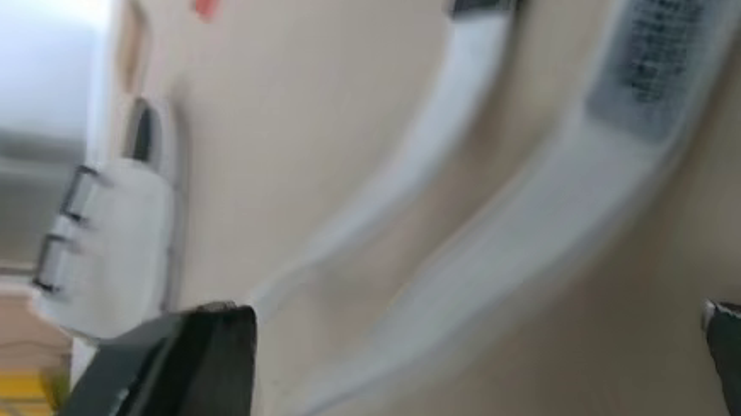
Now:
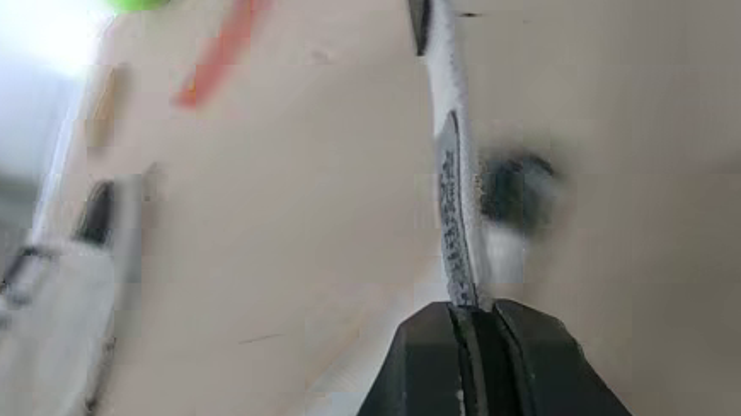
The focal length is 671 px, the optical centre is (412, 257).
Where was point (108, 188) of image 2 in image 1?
[144, 108]
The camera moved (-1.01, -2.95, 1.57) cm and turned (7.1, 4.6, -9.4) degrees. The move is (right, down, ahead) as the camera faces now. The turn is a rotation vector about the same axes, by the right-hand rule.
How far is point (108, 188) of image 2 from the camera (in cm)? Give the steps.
Match in image 1: (144, 108)
Lens distortion: small
With the camera's turn undone = (144, 108) rotated by (-7.1, -4.6, 9.4) degrees = (109, 143)
Parallax in y = 143 - 188 = -45 px
Pixels from centre = 143 - 257 = -114 px
Depth = (focal length · move down - pixels from centre · move ahead) / parallax = (671 · (-2.95) - (-114) · 1.57) / (-45) = (-1979.45 - (-178.98)) / (-45) = -1800.47 / (-45) = 40.0 cm
